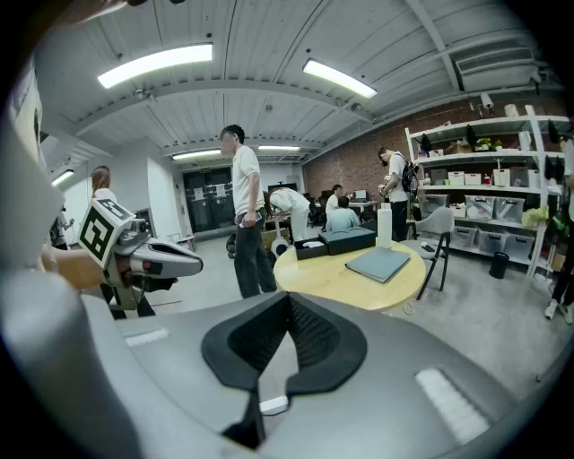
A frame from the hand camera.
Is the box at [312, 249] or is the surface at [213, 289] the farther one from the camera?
The surface at [213, 289].
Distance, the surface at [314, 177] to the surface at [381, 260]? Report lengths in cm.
Roughly 540.7 centimeters.
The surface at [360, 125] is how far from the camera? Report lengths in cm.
Depth: 282.4 centimeters.
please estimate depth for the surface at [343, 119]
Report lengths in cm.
The surface at [343, 119] sits about 278.6 centimeters away.
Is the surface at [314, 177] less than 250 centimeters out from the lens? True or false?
False.
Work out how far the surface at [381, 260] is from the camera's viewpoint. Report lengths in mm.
Somewhere near 415 millimeters.
